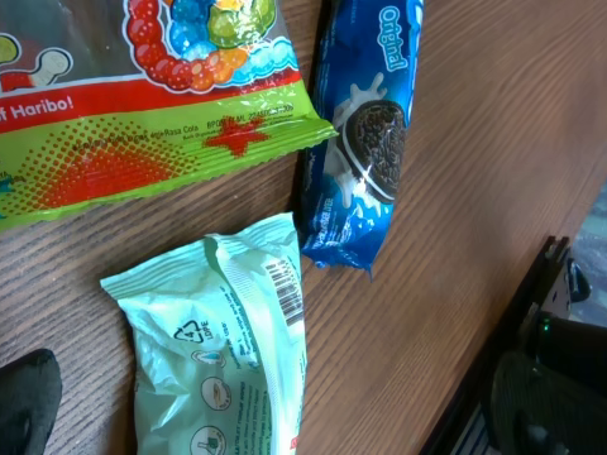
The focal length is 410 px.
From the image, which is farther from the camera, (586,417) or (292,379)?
(292,379)

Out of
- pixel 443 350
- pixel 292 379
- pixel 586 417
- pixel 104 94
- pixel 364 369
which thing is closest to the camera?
pixel 586 417

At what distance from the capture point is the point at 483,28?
0.342 metres

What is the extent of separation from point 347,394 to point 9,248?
199 millimetres

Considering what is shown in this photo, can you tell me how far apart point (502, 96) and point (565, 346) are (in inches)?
8.70

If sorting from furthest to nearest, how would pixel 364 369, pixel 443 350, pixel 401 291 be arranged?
pixel 443 350 > pixel 401 291 > pixel 364 369

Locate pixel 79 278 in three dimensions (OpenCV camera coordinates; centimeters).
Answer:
(-7.8, 1.8, 13.7)

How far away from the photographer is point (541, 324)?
0.383 metres

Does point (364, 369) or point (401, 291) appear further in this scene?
point (401, 291)

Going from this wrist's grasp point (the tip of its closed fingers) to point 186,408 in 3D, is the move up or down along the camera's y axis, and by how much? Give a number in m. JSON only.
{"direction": "down", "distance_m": 0.033}

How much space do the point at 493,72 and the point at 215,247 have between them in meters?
0.324

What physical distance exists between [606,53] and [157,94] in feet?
2.381

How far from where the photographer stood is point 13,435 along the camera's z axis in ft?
0.238

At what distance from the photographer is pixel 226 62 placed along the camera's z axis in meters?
0.109

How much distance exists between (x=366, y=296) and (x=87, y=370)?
16.4 cm

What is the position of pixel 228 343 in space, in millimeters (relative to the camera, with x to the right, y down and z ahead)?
(-24, 37, 130)

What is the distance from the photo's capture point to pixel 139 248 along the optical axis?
0.498ft

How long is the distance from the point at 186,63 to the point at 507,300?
40.9 centimetres

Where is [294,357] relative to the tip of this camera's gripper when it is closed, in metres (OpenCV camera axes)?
(0.005, 0.013, 0.053)

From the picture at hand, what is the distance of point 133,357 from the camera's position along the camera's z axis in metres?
0.154

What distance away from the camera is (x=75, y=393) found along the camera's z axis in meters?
0.139

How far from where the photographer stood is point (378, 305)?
267 mm

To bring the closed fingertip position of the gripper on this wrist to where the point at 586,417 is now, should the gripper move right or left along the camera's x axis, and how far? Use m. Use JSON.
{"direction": "right", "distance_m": 0.054}

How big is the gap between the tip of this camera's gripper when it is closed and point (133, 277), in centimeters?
5.5

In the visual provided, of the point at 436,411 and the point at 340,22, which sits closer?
the point at 436,411

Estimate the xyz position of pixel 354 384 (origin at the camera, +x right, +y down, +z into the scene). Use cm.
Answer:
(3.1, 9.7, 25.5)

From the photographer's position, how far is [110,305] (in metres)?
0.146
